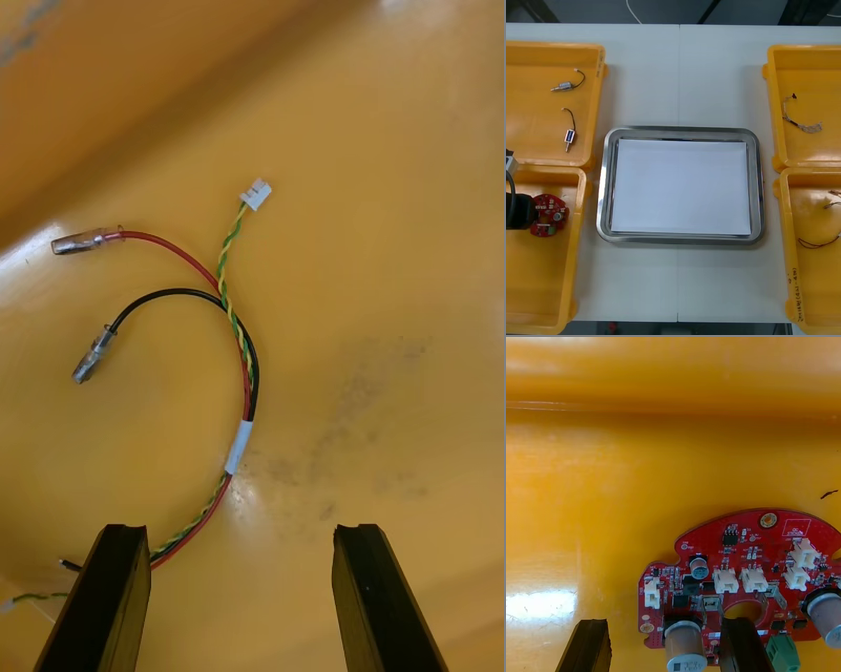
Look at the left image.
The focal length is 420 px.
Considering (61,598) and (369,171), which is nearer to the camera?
(369,171)

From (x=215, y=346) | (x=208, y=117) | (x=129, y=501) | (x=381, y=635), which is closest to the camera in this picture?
(x=381, y=635)

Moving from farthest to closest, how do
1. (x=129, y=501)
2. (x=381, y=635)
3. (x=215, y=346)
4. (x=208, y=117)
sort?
(x=129, y=501)
(x=215, y=346)
(x=208, y=117)
(x=381, y=635)

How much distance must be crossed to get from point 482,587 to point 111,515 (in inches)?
6.79

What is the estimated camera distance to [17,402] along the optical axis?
0.477 ft

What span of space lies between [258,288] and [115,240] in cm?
4.7

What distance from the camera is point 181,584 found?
18.2cm

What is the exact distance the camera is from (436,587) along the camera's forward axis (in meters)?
0.189

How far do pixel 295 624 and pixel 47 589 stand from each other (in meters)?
0.114

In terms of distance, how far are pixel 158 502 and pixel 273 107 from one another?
0.146m

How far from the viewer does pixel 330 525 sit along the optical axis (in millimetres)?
173

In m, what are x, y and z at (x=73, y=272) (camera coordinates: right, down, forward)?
(-0.054, -0.020, 0.130)

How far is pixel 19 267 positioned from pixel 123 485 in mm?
89

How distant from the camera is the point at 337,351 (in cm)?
14.4

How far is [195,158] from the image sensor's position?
121mm

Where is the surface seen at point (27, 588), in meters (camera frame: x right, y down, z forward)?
(-0.094, 0.111, 0.179)

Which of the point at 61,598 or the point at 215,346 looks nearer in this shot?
the point at 215,346

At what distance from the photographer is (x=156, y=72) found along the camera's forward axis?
0.316 feet

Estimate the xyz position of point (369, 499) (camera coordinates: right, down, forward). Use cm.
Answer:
(5.2, 6.7, 16.9)

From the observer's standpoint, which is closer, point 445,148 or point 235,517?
point 445,148

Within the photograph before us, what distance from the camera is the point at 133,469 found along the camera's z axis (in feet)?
0.518

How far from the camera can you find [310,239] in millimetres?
130

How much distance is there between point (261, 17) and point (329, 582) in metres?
0.210
